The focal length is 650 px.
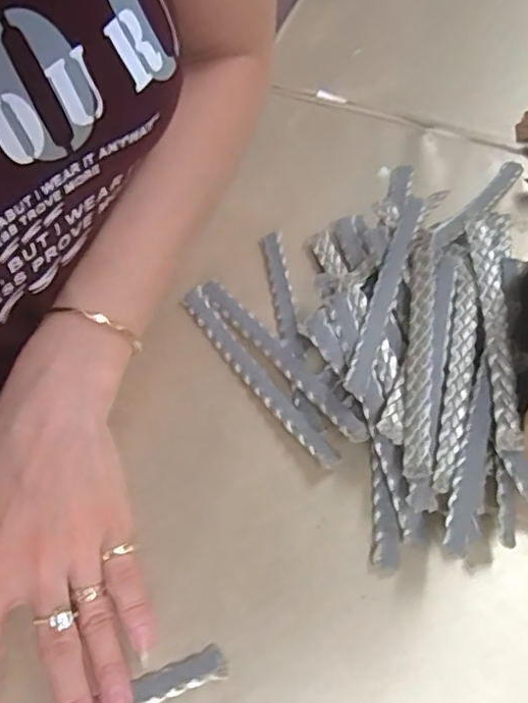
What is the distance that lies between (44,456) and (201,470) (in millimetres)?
83

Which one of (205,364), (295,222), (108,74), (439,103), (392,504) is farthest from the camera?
(439,103)

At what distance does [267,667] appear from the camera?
29.3 centimetres

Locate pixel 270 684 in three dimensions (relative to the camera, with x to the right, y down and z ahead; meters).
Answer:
(0.003, 0.151, 0.290)

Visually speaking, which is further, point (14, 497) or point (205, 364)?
point (205, 364)

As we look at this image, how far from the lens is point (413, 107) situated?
490 mm

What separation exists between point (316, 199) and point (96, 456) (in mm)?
229

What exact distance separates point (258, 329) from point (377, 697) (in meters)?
0.198

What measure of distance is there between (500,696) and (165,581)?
16.1 centimetres

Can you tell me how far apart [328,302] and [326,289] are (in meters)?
0.019

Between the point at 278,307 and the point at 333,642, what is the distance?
0.187m

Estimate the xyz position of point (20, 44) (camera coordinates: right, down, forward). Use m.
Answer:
(-0.078, -0.098, 0.213)

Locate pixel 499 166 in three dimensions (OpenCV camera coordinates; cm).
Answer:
(16.1, -12.6, 45.2)

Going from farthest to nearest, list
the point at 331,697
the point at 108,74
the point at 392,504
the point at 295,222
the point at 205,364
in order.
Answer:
the point at 295,222, the point at 205,364, the point at 392,504, the point at 331,697, the point at 108,74

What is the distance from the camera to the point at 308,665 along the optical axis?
0.966ft

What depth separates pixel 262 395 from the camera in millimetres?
359

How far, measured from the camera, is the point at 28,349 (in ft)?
1.023

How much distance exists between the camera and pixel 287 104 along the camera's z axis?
481 mm

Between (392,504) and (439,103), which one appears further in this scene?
(439,103)

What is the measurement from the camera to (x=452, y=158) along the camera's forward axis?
1.495 feet

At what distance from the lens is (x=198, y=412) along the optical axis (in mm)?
360

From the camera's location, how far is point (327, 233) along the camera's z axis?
412 millimetres

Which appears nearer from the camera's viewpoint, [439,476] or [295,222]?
[439,476]
